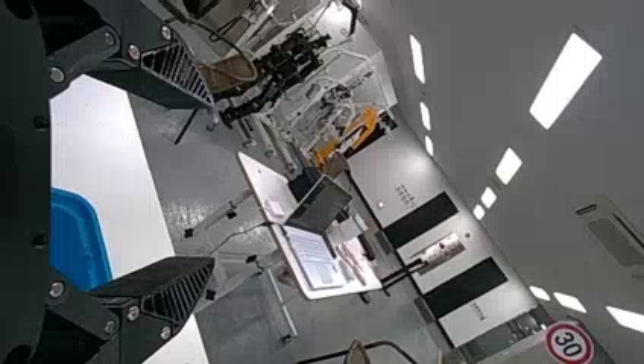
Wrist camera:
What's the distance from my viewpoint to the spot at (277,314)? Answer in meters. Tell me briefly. About 2.22 m from the camera.
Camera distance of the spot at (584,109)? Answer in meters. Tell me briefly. That's 2.73 m.
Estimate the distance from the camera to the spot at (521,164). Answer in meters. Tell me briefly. Roughly 4.39 m from the viewpoint.
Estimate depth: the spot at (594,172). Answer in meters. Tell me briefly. Around 3.07 m.
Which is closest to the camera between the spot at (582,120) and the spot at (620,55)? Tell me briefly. Closer: the spot at (620,55)
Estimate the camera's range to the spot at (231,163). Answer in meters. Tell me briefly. Somewhere near 3.08 m.
